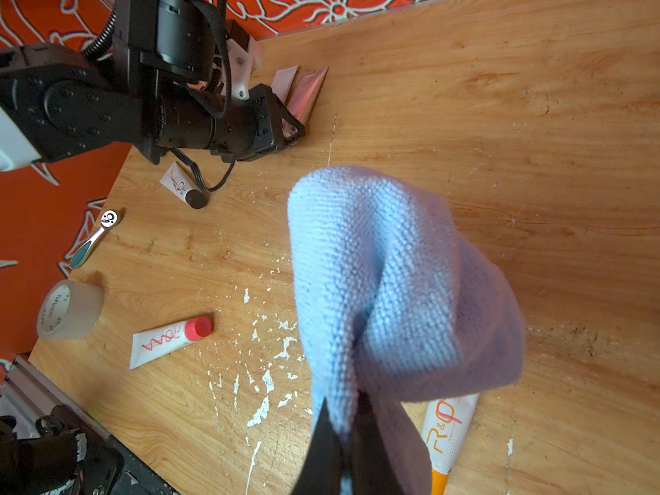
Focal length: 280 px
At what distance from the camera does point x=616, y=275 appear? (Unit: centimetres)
Its depth is about 23.1 cm.
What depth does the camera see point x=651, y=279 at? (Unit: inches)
It's about 8.7 in away.
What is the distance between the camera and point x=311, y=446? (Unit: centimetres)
Point x=311, y=446 sits about 7.1 cm away.
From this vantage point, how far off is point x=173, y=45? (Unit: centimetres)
I'd say 25.3 cm.
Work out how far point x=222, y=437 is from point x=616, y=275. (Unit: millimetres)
Straight line: 448 mm.
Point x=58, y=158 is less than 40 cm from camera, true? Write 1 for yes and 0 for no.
1
